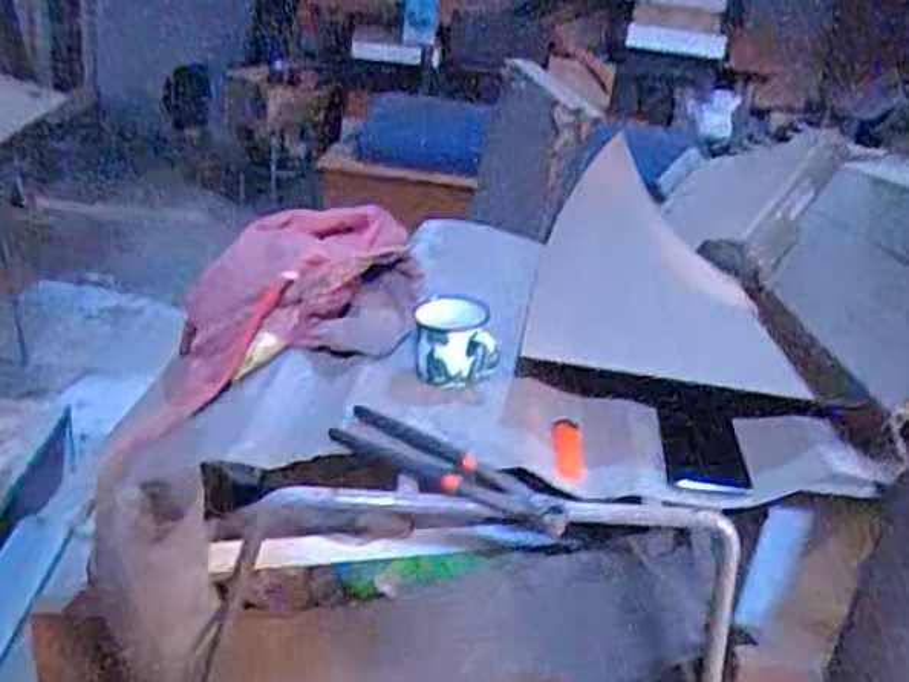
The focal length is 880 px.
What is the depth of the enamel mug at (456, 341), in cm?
88.6
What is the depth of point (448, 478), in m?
0.758
